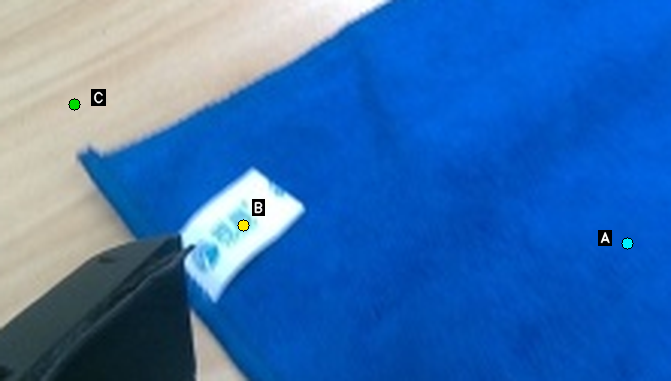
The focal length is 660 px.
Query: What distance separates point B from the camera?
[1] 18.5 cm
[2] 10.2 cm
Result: [1] 18.5 cm
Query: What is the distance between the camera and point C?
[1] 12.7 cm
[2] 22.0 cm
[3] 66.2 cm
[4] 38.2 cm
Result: [2] 22.0 cm
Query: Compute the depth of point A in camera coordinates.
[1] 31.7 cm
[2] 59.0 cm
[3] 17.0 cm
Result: [3] 17.0 cm
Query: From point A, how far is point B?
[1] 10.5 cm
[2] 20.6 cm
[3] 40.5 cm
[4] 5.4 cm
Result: [1] 10.5 cm
